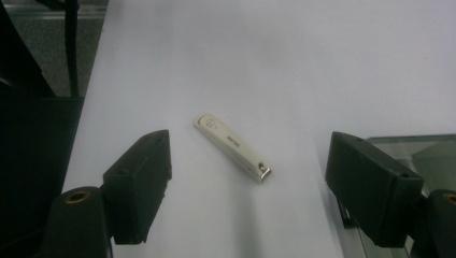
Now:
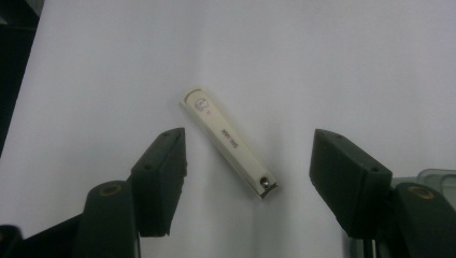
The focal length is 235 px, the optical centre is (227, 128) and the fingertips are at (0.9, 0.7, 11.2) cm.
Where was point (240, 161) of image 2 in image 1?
[242, 154]
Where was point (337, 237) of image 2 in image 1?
[325, 206]
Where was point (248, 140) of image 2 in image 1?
[251, 140]
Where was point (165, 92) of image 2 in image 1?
[182, 119]
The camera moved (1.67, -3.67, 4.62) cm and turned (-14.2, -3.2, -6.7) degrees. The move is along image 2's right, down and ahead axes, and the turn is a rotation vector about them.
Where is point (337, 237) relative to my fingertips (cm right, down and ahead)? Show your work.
Same point in image 1: (325, 206)
Lens distortion: small
Without the rotation = (325, 206) rotated by (14.2, 3.2, 6.7) degrees = (329, 157)
Parallax in y = 157 - 237 = -80 px
Pixels from centre = 157 - 128 = 29 px
Depth = (focal length * move down - pixels from centre * move ahead) / parallax = (235 * (-3.67) - 29 * 4.62) / (-80) = (-862.45 - 133.98) / (-80) = -996.43 / (-80) = 12.5 cm
Right of the camera = (x - centre x) * depth / focal length = (337 - 227) * 12.5 / 235 = 5.9 cm
Down from the camera = (y - centre y) * depth / focal length = (237 - 128) * 12.5 / 235 = 5.8 cm
From the fingertips = (right, down, depth) - fingertips = (5.9, 5.8, 12.5) - (0.9, 0.7, 11.2) = (5.0, 5.1, 1.3) cm
Would the fingertips close on that exact spot? no
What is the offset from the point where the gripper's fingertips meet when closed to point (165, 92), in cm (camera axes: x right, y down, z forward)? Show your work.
Same point in image 1: (182, 119)
Lens distortion: small
Without the rotation = (182, 119) rotated by (14.2, 3.2, 6.7) degrees = (199, 55)
Parallax in y = 55 - 92 = -37 px
Pixels from centre = 55 - 128 = -73 px
Depth = (focal length * move down - pixels from centre * move ahead) / parallax = (235 * (-3.67) - (-73) * 4.62) / (-37) = (-862.45 - (-337.26)) / (-37) = -525.19 / (-37) = 14.2 cm
Right of the camera = (x - centre x) * depth / focal length = (165 - 227) * 14.2 / 235 = -3.7 cm
Down from the camera = (y - centre y) * depth / focal length = (92 - 128) * 14.2 / 235 = -2.2 cm
From the fingertips = (right, down, depth) - fingertips = (-3.7, -2.2, 14.2) - (0.9, 0.7, 11.2) = (-4.6, -2.9, 3.0) cm
Would the fingertips close on that exact spot? no
